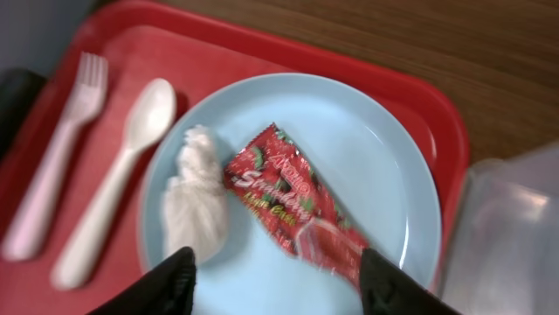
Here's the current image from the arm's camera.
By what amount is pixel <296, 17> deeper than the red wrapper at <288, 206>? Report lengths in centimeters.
4.5 centimetres
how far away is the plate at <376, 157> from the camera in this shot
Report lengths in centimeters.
18.8 centimetres
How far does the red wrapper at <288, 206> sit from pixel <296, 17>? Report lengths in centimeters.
15.2 centimetres
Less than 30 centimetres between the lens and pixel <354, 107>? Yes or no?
yes
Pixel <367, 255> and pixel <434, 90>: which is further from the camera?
pixel <434, 90>
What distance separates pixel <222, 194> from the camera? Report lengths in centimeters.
17.8 centimetres
